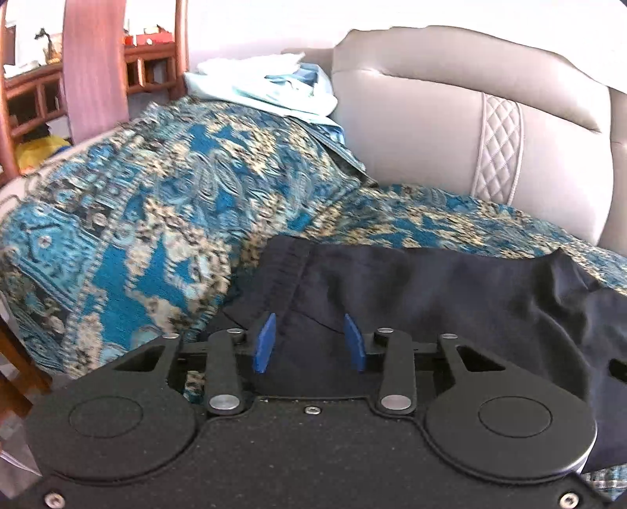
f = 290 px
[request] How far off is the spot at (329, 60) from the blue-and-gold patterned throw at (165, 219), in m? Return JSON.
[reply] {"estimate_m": 0.619}
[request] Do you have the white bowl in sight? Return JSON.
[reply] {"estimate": false}
